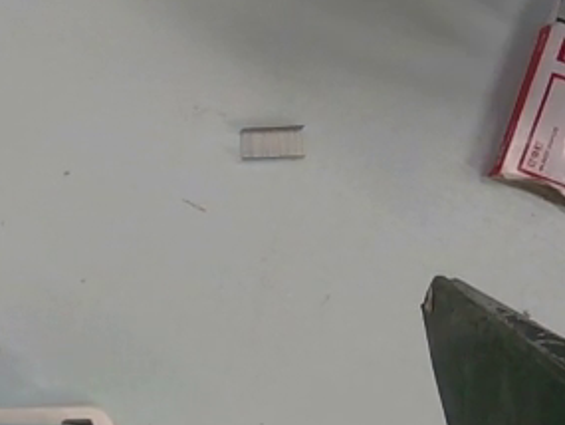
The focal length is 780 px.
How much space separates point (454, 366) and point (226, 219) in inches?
7.66

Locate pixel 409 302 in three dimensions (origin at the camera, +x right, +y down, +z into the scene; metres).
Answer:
(0.052, 0.037, 0.329)

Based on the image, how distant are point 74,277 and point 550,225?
199 millimetres

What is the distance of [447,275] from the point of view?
330 millimetres

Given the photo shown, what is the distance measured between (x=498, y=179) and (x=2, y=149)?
207 mm

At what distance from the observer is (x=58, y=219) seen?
316 mm

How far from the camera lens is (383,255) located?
328 mm

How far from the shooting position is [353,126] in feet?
1.078

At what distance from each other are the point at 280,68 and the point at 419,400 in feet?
0.488

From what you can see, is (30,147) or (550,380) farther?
(30,147)

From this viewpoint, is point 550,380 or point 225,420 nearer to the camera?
point 550,380

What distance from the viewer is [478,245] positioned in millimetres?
332

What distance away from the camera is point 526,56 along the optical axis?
0.337 metres

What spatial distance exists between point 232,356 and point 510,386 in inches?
8.63

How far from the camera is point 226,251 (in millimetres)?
322

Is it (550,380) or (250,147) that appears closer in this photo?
(550,380)

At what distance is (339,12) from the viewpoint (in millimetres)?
330

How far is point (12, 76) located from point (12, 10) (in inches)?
1.11

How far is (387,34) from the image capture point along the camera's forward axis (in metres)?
0.331

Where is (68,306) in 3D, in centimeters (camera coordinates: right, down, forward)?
(-8.9, 3.9, 31.6)

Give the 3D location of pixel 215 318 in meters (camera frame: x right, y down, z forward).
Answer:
(-0.028, 0.044, 0.321)
